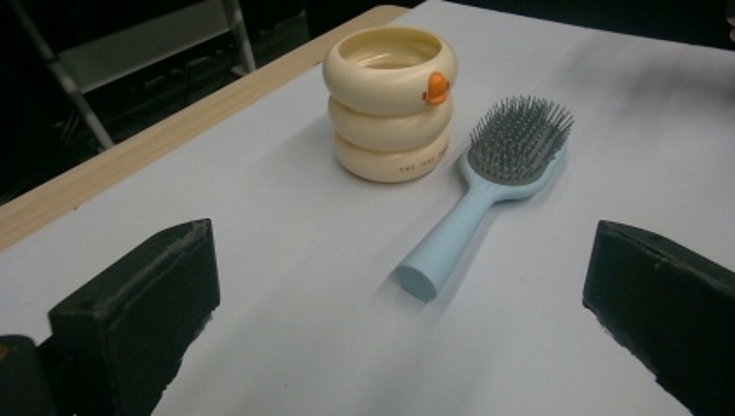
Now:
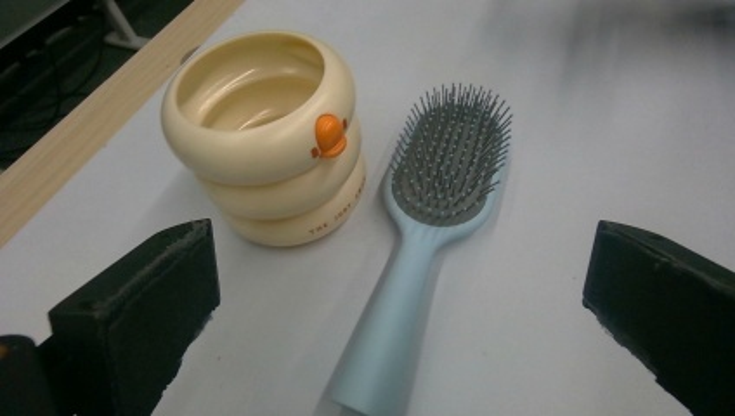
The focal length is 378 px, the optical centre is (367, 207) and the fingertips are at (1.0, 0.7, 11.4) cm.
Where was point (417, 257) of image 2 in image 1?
[479, 199]
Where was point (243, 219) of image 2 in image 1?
[352, 145]
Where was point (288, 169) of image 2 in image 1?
[401, 105]
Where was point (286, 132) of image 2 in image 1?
[406, 80]
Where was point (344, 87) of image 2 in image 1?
[452, 62]
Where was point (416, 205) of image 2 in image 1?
[485, 167]
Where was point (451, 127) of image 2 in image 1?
[521, 120]
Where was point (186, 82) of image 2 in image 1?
[345, 46]
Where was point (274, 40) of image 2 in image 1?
[406, 35]
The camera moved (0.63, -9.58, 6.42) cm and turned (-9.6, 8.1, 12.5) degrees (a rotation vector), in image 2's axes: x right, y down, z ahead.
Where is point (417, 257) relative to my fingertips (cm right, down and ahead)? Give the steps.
In image 1: (479, 199)
Lens distortion: small
Without the rotation = (479, 199) rotated by (9.6, -8.1, -12.5) degrees = (414, 118)
Disparity in y = 118 - 257 = -139 px
Pixels from centre = 118 - 207 = -89 px
Depth = (focal length * move down - pixels from centre * move ahead) / disparity = (378 * (-9.58) - (-89) * 6.42) / (-139) = (-3621.24 - (-571.38)) / (-139) = -3049.86 / (-139) = 21.9 cm
Right of the camera = (x - centre x) * depth / focal length = (417 - 367) * 21.9 / 378 = 2.9 cm
Down from the camera = (y - centre y) * depth / focal length = (257 - 207) * 21.9 / 378 = 2.9 cm
From the fingertips = (right, down, depth) - fingertips = (2.9, 2.9, 21.9) - (1.0, 0.7, 11.4) = (1.9, 2.2, 10.5) cm
Is that point where the fingertips would close? no
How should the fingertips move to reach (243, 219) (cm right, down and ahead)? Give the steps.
In image 1: (352, 145)
Lens distortion: small
Without the rotation = (352, 145) rotated by (9.6, -8.1, -12.5) degrees = (275, 87)
Disparity in y = 87 - 219 = -132 px
Pixels from centre = 87 - 207 = -120 px
Depth = (focal length * move down - pixels from centre * move ahead) / disparity = (378 * (-9.58) - (-120) * 6.42) / (-132) = (-3621.24 - (-770.4)) / (-132) = -2850.84 / (-132) = 21.6 cm
Right of the camera = (x - centre x) * depth / focal length = (243 - 367) * 21.6 / 378 = -7.1 cm
Down from the camera = (y - centre y) * depth / focal length = (219 - 207) * 21.6 / 378 = 0.7 cm
From the fingertips = (right, down, depth) - fingertips = (-7.1, 0.7, 21.6) - (1.0, 0.7, 11.4) = (-8.1, 0.0, 10.2) cm
Is that point where the fingertips would close? no
